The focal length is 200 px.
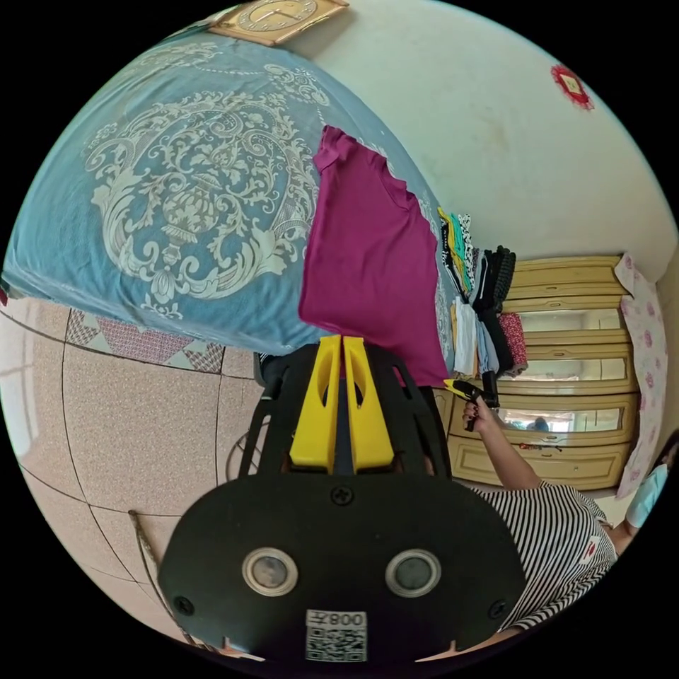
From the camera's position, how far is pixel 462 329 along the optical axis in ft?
2.822

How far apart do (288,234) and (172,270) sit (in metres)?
0.156

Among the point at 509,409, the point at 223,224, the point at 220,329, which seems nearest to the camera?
the point at 223,224

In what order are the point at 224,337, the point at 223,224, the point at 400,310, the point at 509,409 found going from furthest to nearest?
the point at 509,409 > the point at 400,310 > the point at 224,337 > the point at 223,224

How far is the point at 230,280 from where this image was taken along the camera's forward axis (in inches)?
7.39

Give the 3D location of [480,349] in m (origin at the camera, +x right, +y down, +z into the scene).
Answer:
(0.832, 0.021, 1.020)

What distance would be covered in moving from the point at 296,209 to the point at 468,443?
1.766m

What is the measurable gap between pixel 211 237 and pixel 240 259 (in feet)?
0.138

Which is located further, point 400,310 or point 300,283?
point 400,310

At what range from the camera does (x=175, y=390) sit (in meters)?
0.505

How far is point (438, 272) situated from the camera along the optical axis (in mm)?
678

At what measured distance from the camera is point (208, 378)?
58.8cm

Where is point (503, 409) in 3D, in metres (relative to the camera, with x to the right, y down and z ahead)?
(1.232, 0.485, 1.169)

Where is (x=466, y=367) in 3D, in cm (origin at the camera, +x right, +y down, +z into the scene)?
(63.0, 10.7, 88.6)

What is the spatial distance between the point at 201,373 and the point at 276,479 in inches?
27.33

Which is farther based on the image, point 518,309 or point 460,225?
point 518,309

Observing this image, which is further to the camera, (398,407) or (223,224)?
(223,224)

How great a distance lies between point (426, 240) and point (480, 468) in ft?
5.478

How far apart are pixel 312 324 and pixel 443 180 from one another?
1.122 metres

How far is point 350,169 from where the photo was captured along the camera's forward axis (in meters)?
0.336

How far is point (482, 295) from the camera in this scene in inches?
39.74

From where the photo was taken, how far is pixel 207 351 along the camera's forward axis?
1.929ft

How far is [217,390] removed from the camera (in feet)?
2.005
